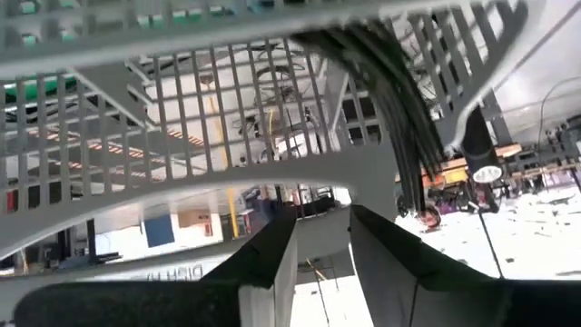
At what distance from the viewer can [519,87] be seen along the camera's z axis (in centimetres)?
279.1

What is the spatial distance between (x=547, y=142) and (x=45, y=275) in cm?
553.1

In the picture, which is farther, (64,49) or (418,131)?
(418,131)

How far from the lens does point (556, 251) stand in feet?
10.544

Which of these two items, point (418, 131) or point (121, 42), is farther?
point (418, 131)

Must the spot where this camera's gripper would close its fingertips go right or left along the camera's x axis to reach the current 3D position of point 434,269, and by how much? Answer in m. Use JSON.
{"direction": "right", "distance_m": 0.019}

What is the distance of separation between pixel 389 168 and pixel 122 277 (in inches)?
6.19

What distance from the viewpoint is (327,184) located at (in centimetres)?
16.6

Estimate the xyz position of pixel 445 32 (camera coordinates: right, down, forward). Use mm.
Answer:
(80, -70, 153)

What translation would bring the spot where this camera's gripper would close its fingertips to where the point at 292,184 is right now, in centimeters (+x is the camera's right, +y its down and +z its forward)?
(-1.0, -0.7, 5.8)

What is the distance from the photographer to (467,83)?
0.145 meters

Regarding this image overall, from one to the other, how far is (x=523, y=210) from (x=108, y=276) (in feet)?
14.023

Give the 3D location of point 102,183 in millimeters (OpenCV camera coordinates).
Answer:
(-106, 10, 161)

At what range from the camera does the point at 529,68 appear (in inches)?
96.06

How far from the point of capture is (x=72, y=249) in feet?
10.427

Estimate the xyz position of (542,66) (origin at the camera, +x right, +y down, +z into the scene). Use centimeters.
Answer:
(210.2, -82.5, 243.8)

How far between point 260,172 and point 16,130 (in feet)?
0.447

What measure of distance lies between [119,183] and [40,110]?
0.197 feet

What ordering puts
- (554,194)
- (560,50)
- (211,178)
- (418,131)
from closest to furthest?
(418,131) < (211,178) < (560,50) < (554,194)

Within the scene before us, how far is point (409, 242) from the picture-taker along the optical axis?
73mm

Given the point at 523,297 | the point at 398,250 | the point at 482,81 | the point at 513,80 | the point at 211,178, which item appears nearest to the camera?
the point at 523,297

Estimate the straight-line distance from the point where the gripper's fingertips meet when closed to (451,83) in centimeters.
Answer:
10.7

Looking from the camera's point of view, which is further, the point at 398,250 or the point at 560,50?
the point at 560,50

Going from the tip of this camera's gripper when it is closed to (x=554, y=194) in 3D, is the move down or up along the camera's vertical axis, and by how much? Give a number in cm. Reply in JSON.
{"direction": "down", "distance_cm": 33.9}

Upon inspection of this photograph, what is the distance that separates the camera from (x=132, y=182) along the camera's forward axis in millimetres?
161

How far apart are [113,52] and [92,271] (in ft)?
0.403

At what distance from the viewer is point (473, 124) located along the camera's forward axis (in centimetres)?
136.0
